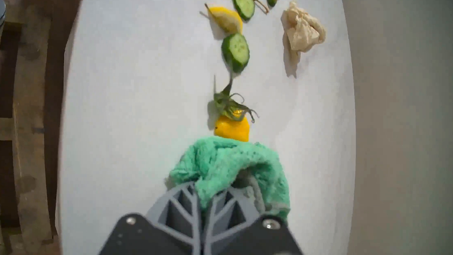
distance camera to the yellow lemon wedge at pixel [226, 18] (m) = 0.14
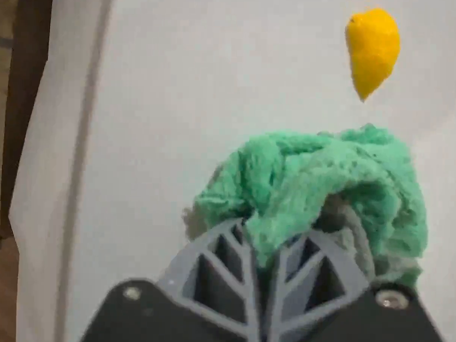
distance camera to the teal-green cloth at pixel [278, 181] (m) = 0.11
